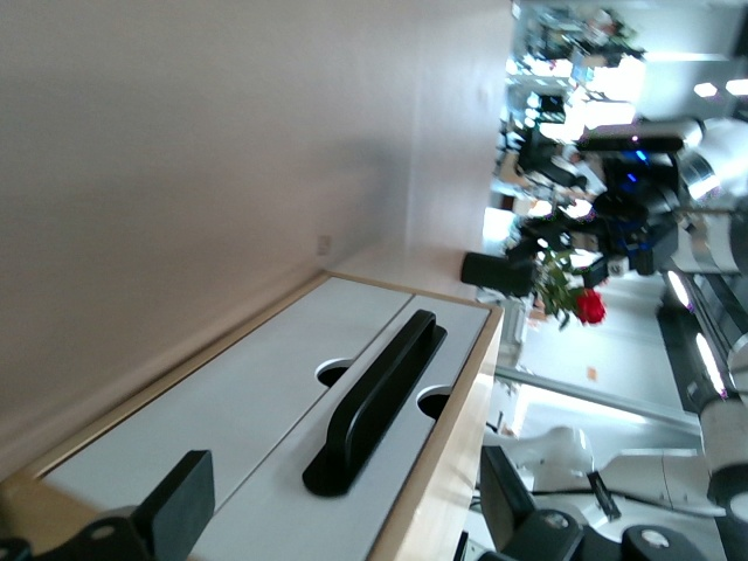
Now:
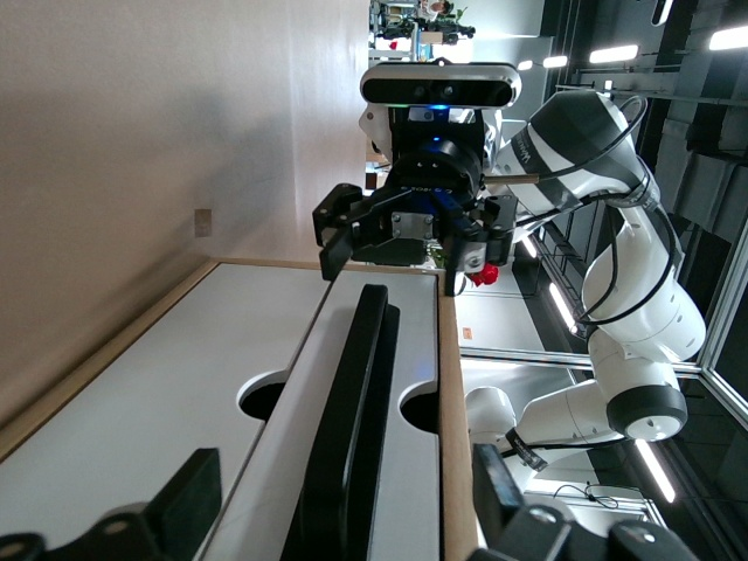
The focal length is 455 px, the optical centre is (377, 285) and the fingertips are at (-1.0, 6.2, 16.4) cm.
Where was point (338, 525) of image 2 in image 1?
[344, 447]
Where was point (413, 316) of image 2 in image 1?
[456, 338]
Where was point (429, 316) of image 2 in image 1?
[468, 341]
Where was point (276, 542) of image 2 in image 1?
[314, 451]
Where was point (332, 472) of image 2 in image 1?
[348, 416]
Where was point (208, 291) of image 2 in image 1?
[317, 296]
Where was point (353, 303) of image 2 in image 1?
[405, 321]
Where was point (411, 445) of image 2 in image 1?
[415, 422]
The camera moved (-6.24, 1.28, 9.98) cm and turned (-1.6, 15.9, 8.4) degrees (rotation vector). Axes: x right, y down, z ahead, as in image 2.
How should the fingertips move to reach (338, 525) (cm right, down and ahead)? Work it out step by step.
In image 1: (344, 447)
Lens distortion: small
With the camera's turn undone = (344, 447) rotated by (1.6, -15.9, -8.4) degrees = (237, 454)
Shift in x = 237 − 338 = -101 px
Pixels from centre = 237 − 377 = -140 px
Depth = (focal length × move right − pixels from centre × move ahead) / shift = (455 × (-6.24) − (-140) × 9.98) / (-101) = (-2839.2 − (-1397.2)) / (-101) = -1442 / (-101) = 14.3 cm
Right of the camera = (x − centre x) × depth / focal length = (338 − 377) × 14.3 / 455 = -1.2 cm
Down from the camera = (y − centre y) × depth / focal length = (525 − 285) × 14.3 / 455 = 7.5 cm
Offset = (right, down, depth) − fingertips = (-1.2, 7.5, 14.3) − (-1.0, 6.2, 16.4) = (-0.2, 1.3, -2.1) cm
Would closing now pinch that exact spot? maybe
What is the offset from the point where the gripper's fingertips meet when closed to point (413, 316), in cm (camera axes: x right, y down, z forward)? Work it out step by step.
In image 1: (456, 338)
Lens distortion: small
With the camera's turn undone = (456, 338) rotated by (1.6, -15.9, -8.4) degrees = (335, 322)
Shift in x = 335 − 413 = -78 px
Pixels from centre = 335 − 377 = -42 px
Depth = (focal length × move right − pixels from centre × move ahead) / shift = (455 × (-6.24) − (-42) × 9.98) / (-78) = (-2839.2 − (-419.16)) / (-78) = -2420.04 / (-78) = 31.0 cm
Right of the camera = (x − centre x) × depth / focal length = (413 − 377) × 31.0 / 455 = 2.5 cm
Down from the camera = (y − centre y) × depth / focal length = (316 − 285) × 31.0 / 455 = 2.1 cm
Offset = (right, down, depth) − fingertips = (2.5, 2.1, 31.0) − (-1.0, 6.2, 16.4) = (3.5, -4.1, 14.6) cm
Would closing now pinch that exact spot? no
